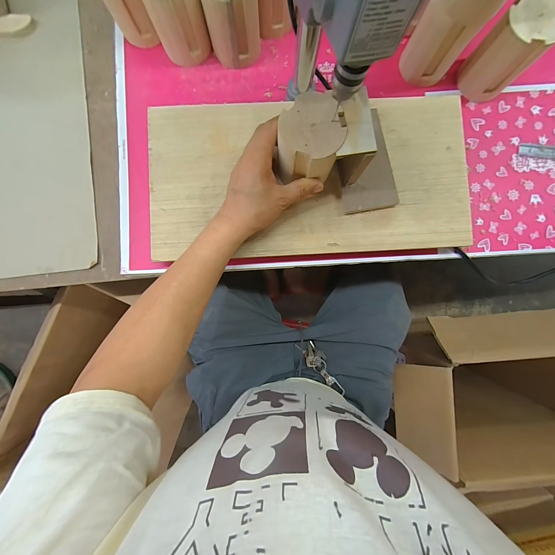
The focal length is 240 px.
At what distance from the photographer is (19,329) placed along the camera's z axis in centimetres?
105.3

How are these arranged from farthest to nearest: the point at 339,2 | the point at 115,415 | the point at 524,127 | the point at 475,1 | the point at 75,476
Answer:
the point at 524,127, the point at 475,1, the point at 115,415, the point at 75,476, the point at 339,2

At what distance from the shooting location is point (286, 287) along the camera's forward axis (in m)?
1.011

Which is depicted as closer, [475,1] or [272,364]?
[475,1]

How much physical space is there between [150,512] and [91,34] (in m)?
0.685

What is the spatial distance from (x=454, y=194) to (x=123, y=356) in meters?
0.498

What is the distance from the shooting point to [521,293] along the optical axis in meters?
1.098

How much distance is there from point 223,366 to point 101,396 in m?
0.271

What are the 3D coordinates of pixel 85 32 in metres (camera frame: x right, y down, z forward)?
(-0.335, -0.426, 0.421)

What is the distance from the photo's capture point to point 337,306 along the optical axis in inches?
21.10

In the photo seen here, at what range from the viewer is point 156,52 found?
406 mm

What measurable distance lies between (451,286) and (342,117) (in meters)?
1.097

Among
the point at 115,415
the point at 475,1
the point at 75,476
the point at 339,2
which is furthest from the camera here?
the point at 475,1

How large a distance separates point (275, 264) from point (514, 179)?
422 mm

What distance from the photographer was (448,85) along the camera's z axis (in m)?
0.416

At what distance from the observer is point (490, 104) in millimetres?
404

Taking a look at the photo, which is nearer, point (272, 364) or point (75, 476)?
point (75, 476)

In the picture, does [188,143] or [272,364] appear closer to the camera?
[188,143]

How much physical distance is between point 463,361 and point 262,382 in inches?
17.30

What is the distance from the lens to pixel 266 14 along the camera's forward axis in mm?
373

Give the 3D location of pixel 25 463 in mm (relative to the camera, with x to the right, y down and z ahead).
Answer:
(-196, 145, 188)

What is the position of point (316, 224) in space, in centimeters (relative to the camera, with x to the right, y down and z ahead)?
(6.0, -8.2, 37.3)

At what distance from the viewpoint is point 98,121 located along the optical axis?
16.34 inches
